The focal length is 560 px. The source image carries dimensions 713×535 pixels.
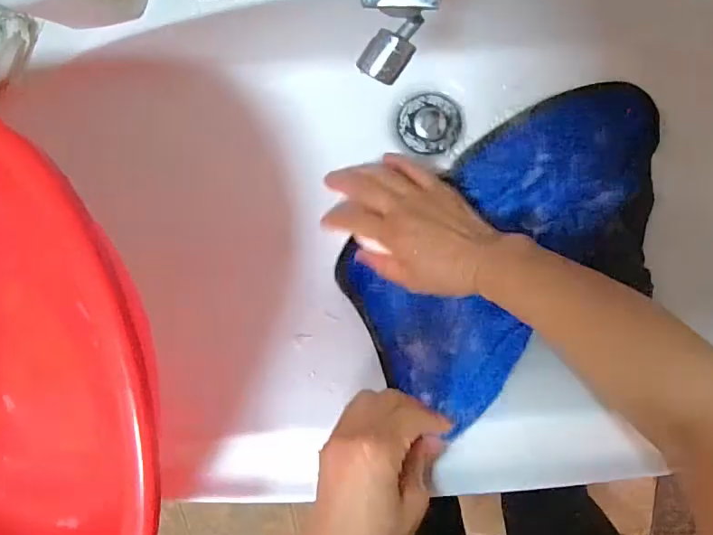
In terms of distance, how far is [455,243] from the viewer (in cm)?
42.8

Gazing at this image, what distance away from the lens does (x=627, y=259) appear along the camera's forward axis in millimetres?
443

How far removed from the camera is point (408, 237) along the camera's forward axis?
44.1 cm

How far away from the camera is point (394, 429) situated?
1.023ft

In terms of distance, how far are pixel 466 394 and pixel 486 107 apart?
26.8 centimetres

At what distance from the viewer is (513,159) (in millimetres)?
488

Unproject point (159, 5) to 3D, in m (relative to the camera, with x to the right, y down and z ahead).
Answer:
(-0.154, -0.203, 0.373)

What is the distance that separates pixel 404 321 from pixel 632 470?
0.214 meters

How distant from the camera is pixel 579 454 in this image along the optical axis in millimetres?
353

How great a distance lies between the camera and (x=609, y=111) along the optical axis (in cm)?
45.9

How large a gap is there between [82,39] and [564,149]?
16.56 inches

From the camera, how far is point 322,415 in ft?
1.351

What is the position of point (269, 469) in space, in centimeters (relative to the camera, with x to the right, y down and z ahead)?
(-6.8, 14.9, 39.5)

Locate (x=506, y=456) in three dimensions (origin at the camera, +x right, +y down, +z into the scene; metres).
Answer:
(0.104, 0.131, 0.363)

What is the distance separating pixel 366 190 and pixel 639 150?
0.248 meters

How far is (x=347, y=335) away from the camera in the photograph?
44.7 cm
